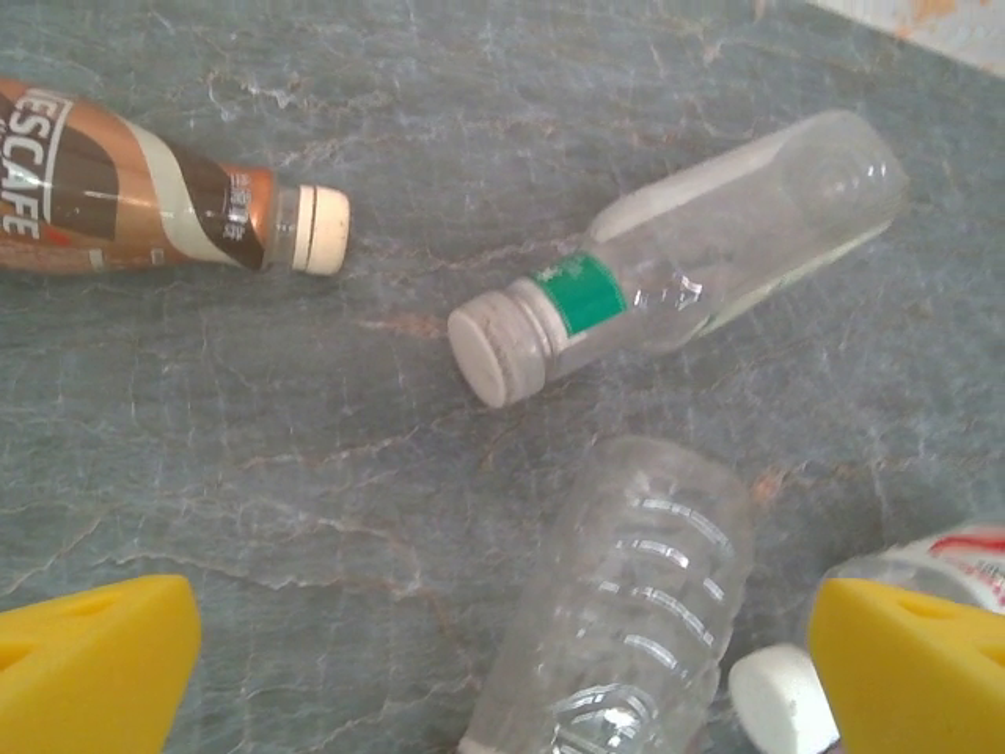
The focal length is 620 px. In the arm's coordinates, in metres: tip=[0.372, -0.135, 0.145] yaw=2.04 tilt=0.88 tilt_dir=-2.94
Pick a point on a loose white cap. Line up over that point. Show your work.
Loose white cap: at (781, 699)
Going straight down, the gripper lands at: (390, 621)
Gap right in the image ≈ 0.115 m
Gap up in the image ≈ -0.023 m
Image right, in the arm's axes = (cos(yaw), sin(yaw)) = (cos(2.04), sin(2.04)) = (-0.452, 0.892)
Image up, in the arm's axes = (-sin(yaw), cos(yaw)) = (-0.892, -0.452)
Move = gap right · image right + gap up · image up = 0.115 · (-0.452, 0.892) + (-0.023) · (-0.892, -0.452) = (-0.031, 0.113) m
Goal = tip + move = (0.372, -0.135) + (-0.031, 0.113) = (0.341, -0.022) m
Distance to move = √((-0.031)² + 0.113²) = 0.117 m
Lined up before moving (within 0.02 m)? 0.117 ≥ 0.02, so no
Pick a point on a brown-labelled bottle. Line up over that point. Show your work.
Brown-labelled bottle: at (140, 189)
Going straight down, the gripper lands at: (390, 621)
Gap right in the image ≈ -0.093 m
Gap up in the image ≈ 0.127 m
Image right, in the arm's axes = (cos(yaw), sin(yaw)) = (cos(2.04), sin(2.04)) = (-0.452, 0.892)
Image up, in the arm's axes = (-sin(yaw), cos(yaw)) = (-0.892, -0.452)
Move = gap right · image right + gap up · image up = -0.093 · (-0.452, 0.892) + 0.127 · (-0.892, -0.452) = (-0.071, -0.140) m
Goal = tip + move = (0.372, -0.135) + (-0.071, -0.140) = (0.301, -0.275) m
Distance to move = √((-0.071)² + (-0.140)²) = 0.157 m
Lined up before moving (within 0.02 m)? 0.157 ≥ 0.02, so no
